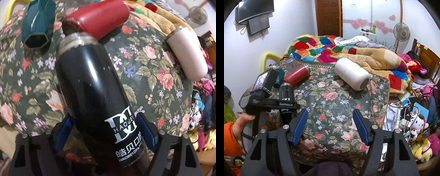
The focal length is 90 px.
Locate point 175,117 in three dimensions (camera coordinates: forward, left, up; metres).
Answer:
(0.161, -0.157, -0.066)

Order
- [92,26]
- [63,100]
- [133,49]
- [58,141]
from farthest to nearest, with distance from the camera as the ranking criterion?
1. [133,49]
2. [63,100]
3. [92,26]
4. [58,141]

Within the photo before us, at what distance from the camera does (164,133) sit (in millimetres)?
67

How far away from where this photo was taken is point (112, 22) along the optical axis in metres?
0.112

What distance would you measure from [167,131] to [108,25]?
222 mm

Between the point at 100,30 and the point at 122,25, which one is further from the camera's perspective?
the point at 122,25

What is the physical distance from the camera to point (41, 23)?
80 mm

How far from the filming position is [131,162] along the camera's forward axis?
0.067 m

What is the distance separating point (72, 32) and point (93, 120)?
10.8 centimetres

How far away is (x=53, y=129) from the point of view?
0.231 ft

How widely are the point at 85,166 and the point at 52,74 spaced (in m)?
0.156

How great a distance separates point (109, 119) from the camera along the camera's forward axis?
0.069 m

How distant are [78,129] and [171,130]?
7.53 inches

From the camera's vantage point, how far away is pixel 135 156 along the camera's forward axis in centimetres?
7.0

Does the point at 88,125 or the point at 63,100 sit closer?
the point at 88,125

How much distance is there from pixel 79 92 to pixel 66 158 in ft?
0.386

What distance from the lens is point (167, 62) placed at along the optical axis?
181mm

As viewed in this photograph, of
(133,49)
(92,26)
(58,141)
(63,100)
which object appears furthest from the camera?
(133,49)

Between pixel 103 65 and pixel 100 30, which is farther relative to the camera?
pixel 100 30

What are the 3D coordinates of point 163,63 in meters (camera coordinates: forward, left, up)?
(0.176, -0.126, 0.056)

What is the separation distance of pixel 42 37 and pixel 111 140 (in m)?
0.159

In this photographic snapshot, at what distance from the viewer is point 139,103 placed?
0.141m

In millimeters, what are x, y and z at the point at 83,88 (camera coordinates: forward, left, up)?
(69, 19, 0)
